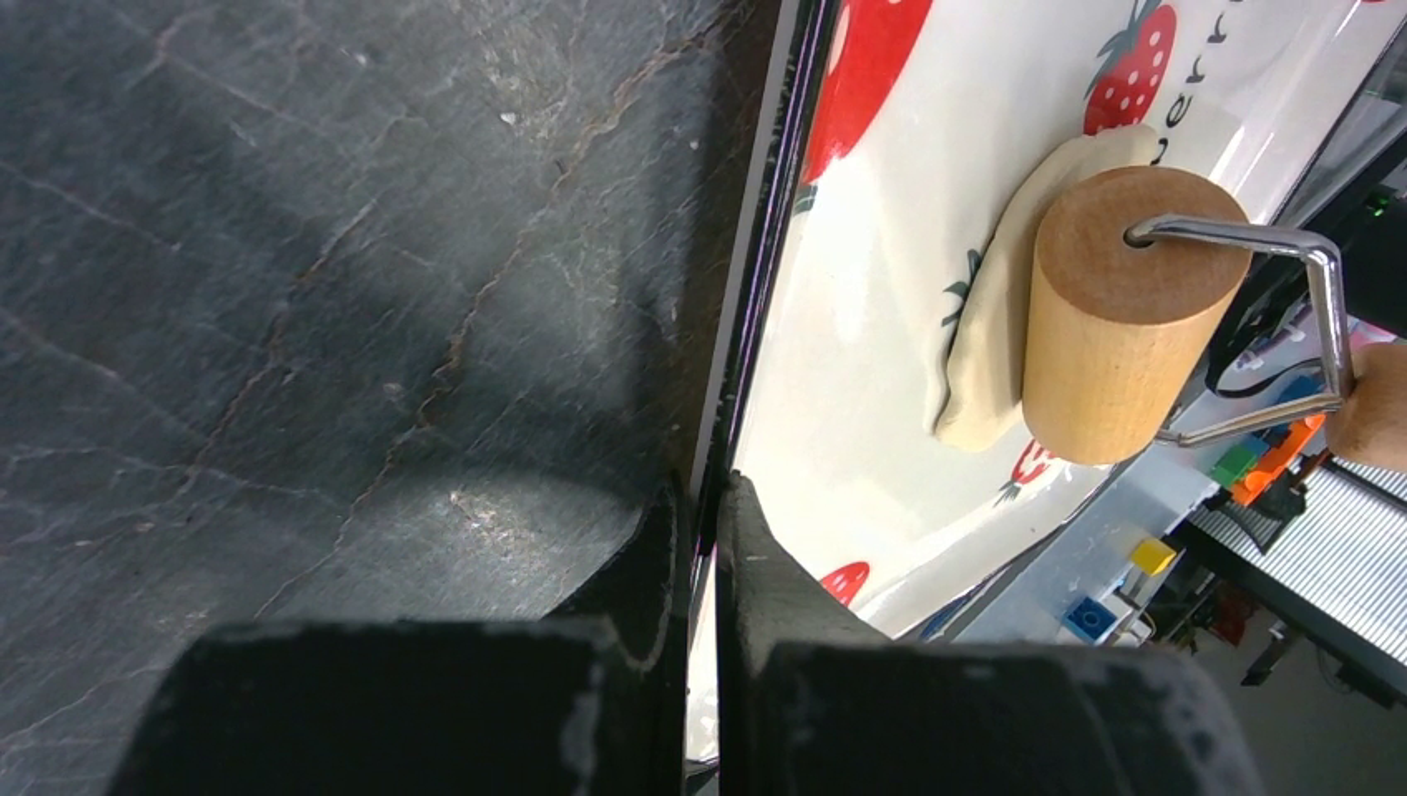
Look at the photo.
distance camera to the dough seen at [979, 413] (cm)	21.3
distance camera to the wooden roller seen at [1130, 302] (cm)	15.5
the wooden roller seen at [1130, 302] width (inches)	1.7
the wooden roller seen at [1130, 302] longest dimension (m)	0.080
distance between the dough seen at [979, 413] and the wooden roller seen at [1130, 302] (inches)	2.5
